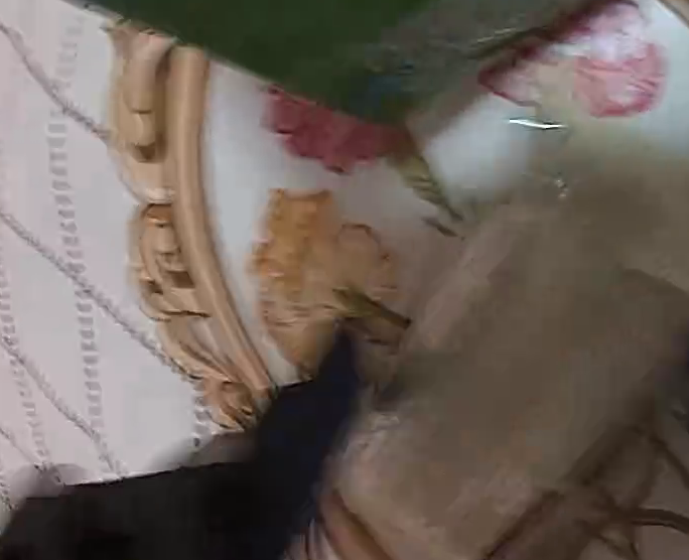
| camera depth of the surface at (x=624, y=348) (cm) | 11 |
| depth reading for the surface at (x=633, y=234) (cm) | 11 |
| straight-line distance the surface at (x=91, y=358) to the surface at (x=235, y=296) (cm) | 8 |
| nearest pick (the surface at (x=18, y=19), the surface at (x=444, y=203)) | surface at (x=444, y=203) |
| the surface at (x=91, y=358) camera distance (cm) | 20 |
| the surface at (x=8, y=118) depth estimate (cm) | 23 |
